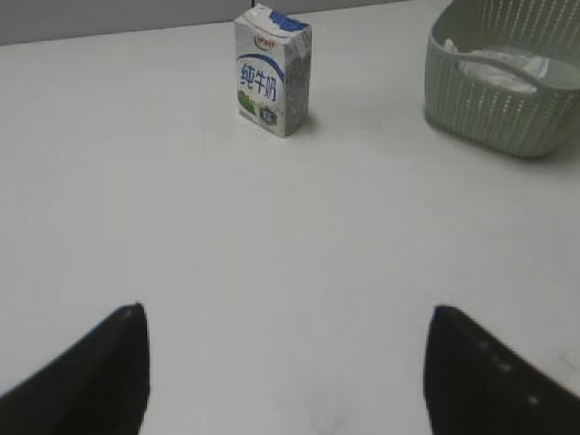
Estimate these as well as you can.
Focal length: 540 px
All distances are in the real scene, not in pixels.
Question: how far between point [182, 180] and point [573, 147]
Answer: 36.8 centimetres

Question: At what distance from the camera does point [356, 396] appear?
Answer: 36.4 centimetres

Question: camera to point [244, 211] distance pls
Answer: 46.7 centimetres

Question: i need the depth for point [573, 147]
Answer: 52.1 centimetres

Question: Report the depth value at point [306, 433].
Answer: 34.8 centimetres

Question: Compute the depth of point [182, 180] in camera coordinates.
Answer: 49.0 centimetres

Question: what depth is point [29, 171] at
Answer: 49.7 centimetres

